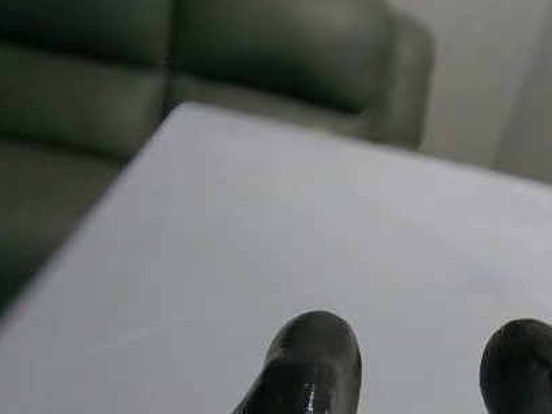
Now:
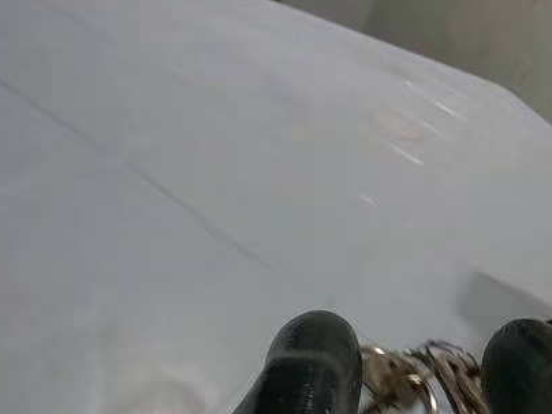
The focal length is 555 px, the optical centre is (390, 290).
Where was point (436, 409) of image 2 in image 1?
out of view
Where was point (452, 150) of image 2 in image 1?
out of view
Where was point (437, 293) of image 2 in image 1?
out of view
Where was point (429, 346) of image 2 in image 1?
out of view
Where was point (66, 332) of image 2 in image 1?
out of view
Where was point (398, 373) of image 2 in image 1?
out of view
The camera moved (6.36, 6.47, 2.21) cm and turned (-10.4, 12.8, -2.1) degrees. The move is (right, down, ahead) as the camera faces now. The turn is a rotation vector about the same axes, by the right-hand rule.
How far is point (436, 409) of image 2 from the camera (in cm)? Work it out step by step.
In image 1: out of view, so can't triangulate
Depth ≈ 18.9 cm
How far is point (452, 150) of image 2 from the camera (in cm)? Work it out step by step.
In image 1: out of view, so can't triangulate
Depth ≈ 48.8 cm
